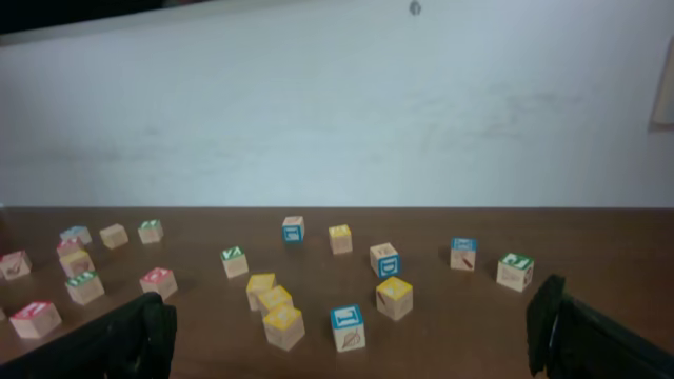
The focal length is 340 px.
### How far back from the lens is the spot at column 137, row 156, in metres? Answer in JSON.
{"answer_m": 0.735}

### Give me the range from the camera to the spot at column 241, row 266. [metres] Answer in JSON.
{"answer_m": 0.494}

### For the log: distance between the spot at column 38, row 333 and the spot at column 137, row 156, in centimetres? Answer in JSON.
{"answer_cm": 41.2}

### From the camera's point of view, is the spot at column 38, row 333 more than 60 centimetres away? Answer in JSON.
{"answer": false}

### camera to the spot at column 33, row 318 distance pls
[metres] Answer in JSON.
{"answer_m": 0.404}

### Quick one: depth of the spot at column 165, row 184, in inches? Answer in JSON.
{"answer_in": 29.5}

